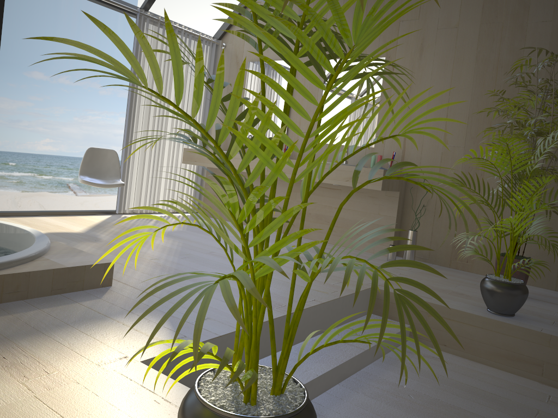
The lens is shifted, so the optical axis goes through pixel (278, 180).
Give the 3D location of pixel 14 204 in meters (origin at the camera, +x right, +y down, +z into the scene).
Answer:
(-7.44, 0.68, 13.59)

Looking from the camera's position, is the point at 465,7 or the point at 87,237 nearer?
the point at 87,237

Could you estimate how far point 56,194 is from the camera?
560 inches

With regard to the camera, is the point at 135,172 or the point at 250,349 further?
the point at 135,172

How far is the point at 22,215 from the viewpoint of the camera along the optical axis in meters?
4.22

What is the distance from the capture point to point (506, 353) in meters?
2.64

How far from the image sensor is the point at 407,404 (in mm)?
2118

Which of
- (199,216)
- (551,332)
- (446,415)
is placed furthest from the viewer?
(551,332)

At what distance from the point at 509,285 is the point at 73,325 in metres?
2.26

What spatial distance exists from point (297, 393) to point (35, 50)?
1483cm

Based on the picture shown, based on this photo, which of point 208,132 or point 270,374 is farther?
point 208,132

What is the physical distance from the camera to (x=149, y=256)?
326cm

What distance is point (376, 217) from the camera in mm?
4429

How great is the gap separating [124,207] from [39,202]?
34.3ft

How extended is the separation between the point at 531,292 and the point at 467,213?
31.9 inches

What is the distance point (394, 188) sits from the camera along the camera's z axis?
420 centimetres

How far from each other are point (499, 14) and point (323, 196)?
221 cm

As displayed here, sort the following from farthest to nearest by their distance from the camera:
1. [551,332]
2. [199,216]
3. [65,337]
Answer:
[551,332], [65,337], [199,216]

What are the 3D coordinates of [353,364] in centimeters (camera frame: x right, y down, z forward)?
(37, 90, 236)

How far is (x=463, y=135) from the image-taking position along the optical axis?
4.14m

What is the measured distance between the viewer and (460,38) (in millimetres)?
4185

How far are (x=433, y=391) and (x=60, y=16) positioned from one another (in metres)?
14.6

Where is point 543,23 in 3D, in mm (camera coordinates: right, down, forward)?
(2087, -1242, 3812)
